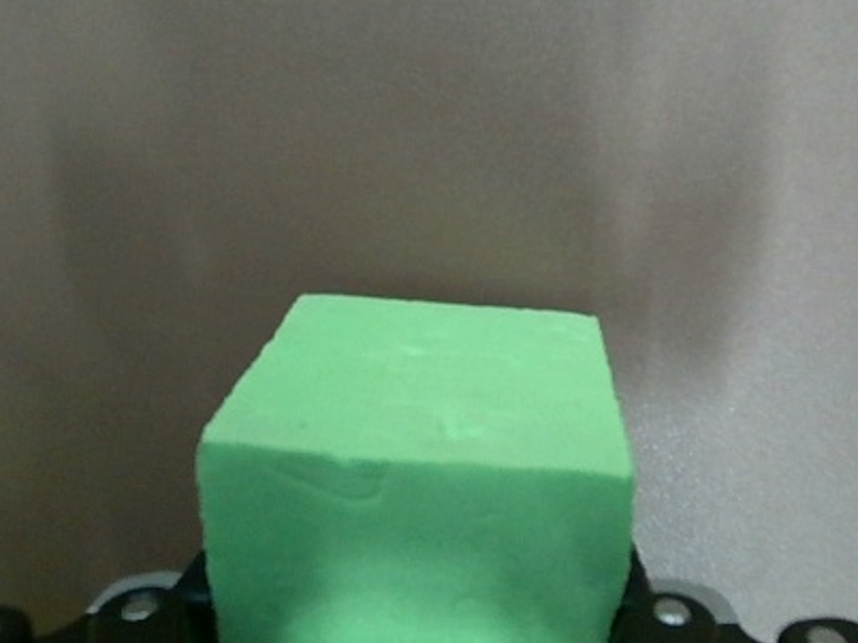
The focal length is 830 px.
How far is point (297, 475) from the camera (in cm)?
11.0
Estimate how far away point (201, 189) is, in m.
0.173
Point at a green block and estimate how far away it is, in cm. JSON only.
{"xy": [417, 466], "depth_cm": 10.9}
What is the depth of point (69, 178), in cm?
17.5
